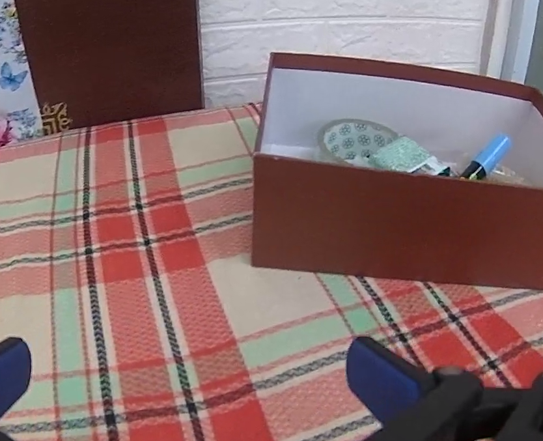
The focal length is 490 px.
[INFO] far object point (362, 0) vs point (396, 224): Point (362, 0).
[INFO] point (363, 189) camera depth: 0.314 m.
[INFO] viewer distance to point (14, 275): 0.350 m.
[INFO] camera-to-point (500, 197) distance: 0.307 m.
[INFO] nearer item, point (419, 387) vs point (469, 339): Point (419, 387).
